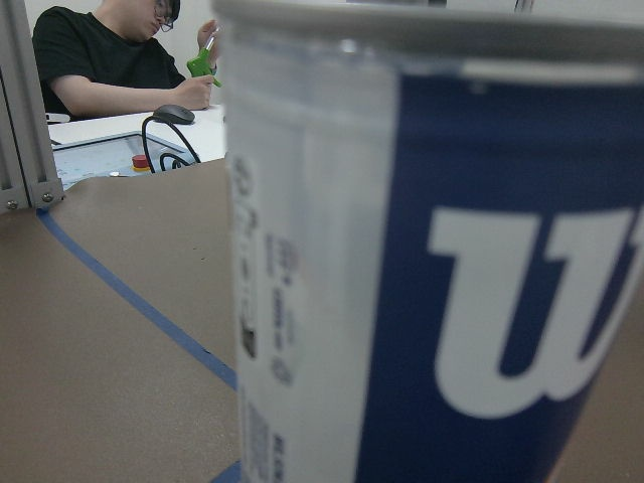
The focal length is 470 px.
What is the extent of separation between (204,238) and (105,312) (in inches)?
5.04

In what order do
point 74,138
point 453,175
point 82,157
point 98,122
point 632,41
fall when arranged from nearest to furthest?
1. point 453,175
2. point 632,41
3. point 82,157
4. point 74,138
5. point 98,122

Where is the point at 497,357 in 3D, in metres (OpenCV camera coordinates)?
(0.038, 0.025, 0.100)

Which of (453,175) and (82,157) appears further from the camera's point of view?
(82,157)

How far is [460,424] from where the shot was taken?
0.339ft

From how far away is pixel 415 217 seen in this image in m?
0.088

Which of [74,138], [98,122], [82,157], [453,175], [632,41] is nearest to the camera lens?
[453,175]

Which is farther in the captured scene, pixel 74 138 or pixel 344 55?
pixel 74 138

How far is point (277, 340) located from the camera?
0.110m

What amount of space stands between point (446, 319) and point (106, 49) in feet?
4.763

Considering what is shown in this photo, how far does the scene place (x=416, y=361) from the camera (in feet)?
0.314

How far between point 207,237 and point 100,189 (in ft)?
0.555

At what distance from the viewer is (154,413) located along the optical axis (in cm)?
26.1

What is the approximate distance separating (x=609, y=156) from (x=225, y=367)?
254mm

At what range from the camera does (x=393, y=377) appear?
0.097 metres

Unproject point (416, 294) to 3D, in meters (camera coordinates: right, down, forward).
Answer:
(0.018, 0.010, 0.092)

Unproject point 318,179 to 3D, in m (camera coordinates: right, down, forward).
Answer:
(-0.001, -0.013, 0.097)

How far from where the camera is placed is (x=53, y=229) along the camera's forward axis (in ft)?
1.429

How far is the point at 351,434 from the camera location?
0.104 m

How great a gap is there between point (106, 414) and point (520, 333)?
9.35 inches

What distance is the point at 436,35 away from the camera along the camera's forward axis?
0.094 metres

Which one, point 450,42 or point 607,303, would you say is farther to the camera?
point 607,303

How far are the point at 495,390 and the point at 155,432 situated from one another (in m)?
0.205
